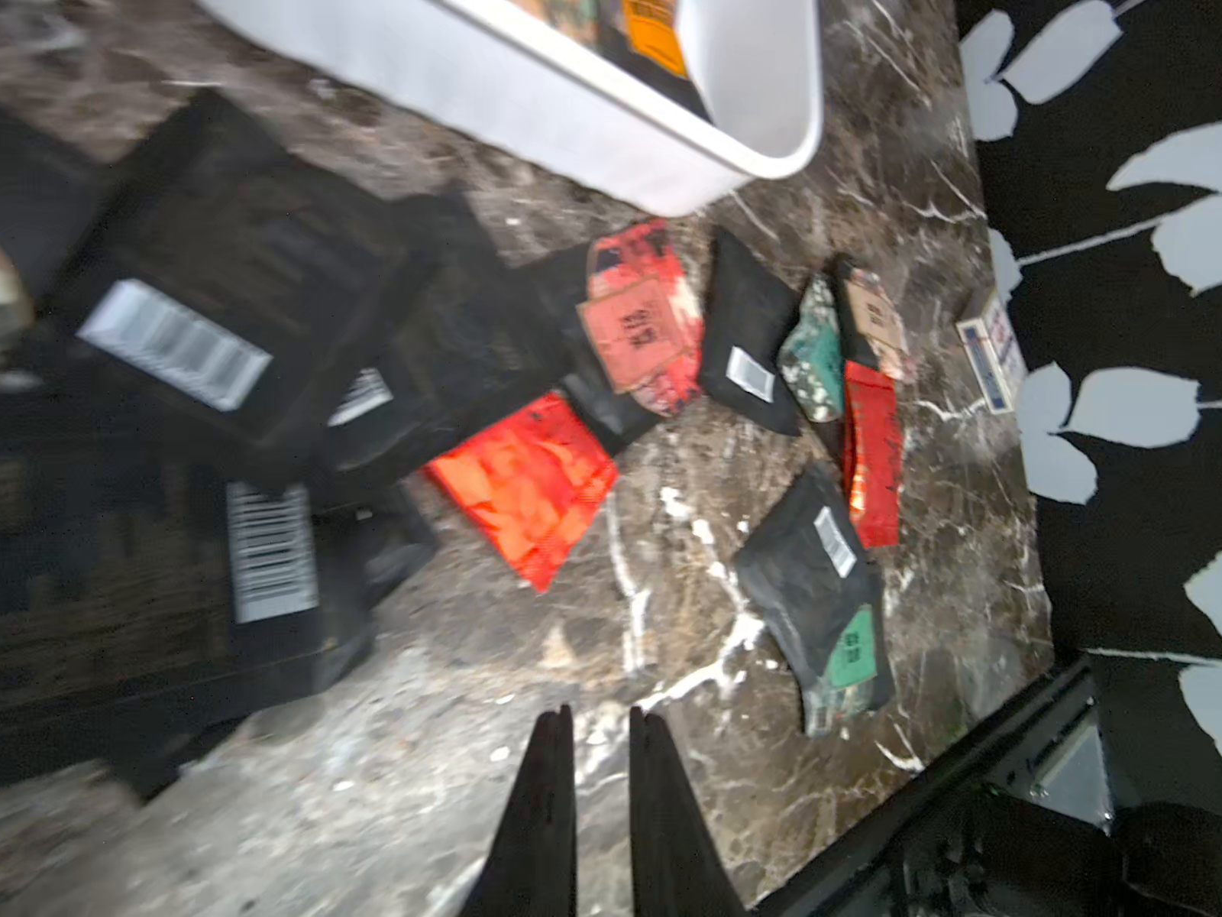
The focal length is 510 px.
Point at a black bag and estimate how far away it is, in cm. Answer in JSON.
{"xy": [809, 581], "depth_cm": 26.9}
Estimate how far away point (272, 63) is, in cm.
15.9
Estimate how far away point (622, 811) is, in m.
0.198
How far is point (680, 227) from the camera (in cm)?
25.8
